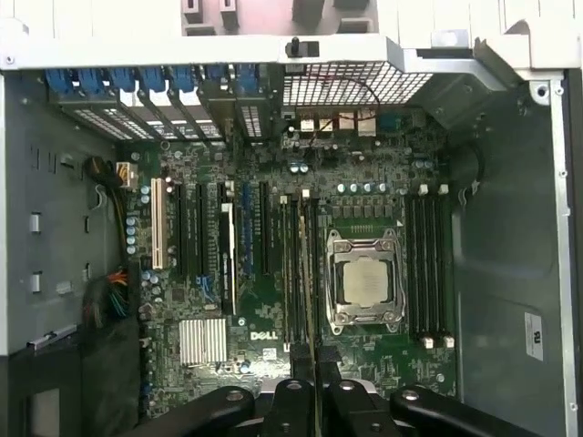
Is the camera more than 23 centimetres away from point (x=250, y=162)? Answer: Yes
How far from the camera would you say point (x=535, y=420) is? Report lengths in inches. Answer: Point (x=535, y=420) sits about 9.7 inches away.
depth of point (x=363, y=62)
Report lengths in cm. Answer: About 21.2 centimetres.
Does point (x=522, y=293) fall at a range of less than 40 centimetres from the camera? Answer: Yes
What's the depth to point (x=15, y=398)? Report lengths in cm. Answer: Close to 20.3 centimetres.
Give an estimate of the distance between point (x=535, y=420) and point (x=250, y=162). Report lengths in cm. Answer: roughly 30.7 centimetres
